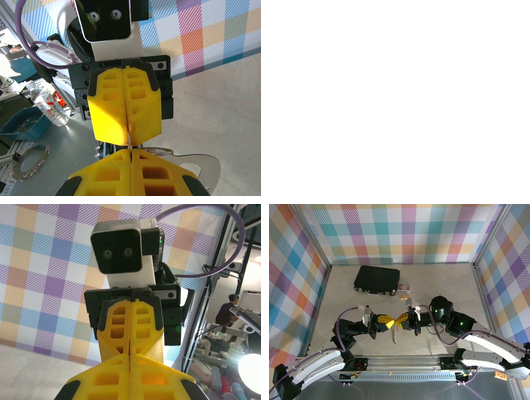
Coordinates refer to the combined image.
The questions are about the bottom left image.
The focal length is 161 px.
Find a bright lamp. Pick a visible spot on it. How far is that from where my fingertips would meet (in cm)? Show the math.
Where the fingertips would meet: pixel (129, 363), depth: about 9.3 cm
Bright lamp: pixel (249, 367), depth: about 55.9 cm
Forward = object depth - fingertip depth = 55.9 - 9.3 = 46.6 cm
Right of the fingertips: about 42.8 cm
Down from the fingertips: about 19.2 cm
Distance = sqrt(forward^2 + right^2 + down^2) = sqrt(46.6^2 + 42.8^2 + 19.2^2) = 66.1 cm
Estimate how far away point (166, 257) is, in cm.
72.6
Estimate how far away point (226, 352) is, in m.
1.230
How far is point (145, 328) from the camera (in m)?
0.120
